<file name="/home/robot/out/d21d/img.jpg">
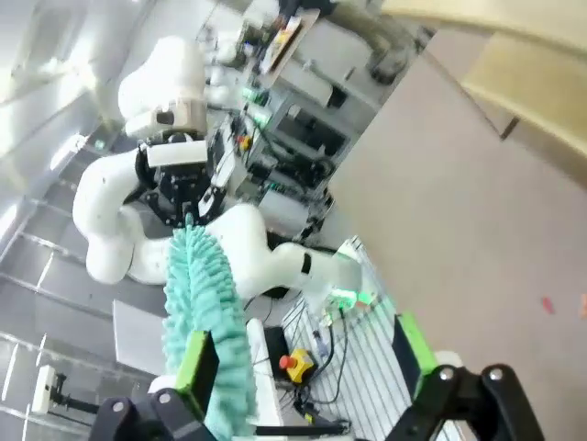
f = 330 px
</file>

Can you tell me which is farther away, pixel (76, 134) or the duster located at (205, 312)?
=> pixel (76, 134)
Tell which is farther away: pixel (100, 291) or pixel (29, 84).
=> pixel (100, 291)
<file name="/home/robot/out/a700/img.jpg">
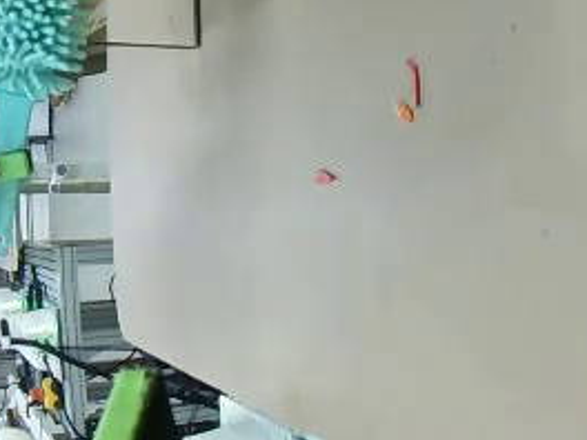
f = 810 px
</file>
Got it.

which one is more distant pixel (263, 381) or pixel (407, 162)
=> pixel (263, 381)
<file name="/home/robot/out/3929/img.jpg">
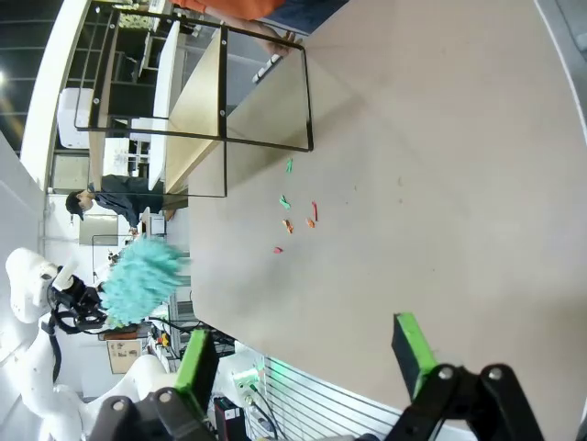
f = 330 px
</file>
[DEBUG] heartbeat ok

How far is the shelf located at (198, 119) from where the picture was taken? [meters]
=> 0.53 m
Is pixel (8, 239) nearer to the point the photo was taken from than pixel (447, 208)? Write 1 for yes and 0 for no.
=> 0
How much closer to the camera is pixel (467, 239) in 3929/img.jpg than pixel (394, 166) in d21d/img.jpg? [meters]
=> 0.45 m
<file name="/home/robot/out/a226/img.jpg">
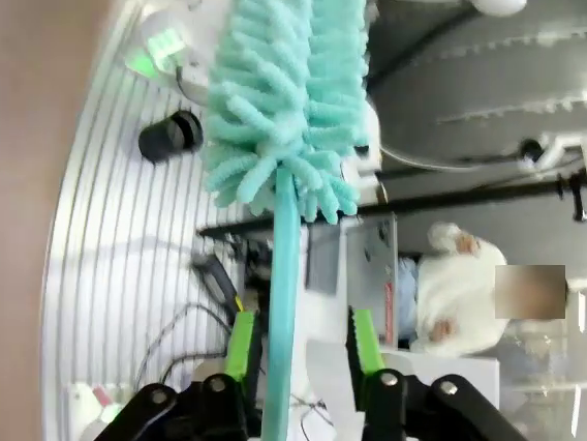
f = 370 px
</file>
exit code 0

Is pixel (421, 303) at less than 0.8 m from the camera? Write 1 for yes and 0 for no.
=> 0
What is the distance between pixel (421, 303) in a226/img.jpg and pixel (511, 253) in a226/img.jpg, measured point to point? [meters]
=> 1.10 m
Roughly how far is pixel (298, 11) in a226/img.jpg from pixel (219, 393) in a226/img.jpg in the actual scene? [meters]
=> 0.18 m
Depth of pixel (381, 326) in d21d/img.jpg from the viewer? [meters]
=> 0.80 m
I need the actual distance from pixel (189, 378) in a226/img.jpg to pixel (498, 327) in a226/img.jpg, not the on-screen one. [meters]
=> 1.38 m
